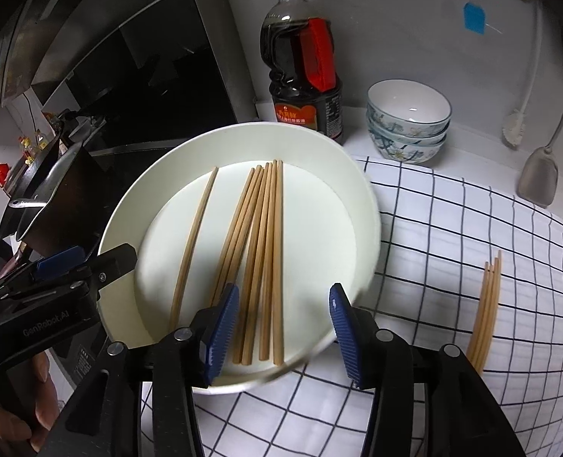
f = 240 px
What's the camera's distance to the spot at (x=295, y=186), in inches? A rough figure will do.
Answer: Roughly 11 in
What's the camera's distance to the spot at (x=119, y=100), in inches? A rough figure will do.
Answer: Roughly 15 in
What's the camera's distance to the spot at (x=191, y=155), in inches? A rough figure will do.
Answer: Roughly 11 in
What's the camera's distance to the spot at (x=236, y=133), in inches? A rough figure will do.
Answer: Roughly 11 in
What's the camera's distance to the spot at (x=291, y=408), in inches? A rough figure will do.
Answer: Roughly 7 in
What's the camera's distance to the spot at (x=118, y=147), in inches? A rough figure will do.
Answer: Roughly 21 in
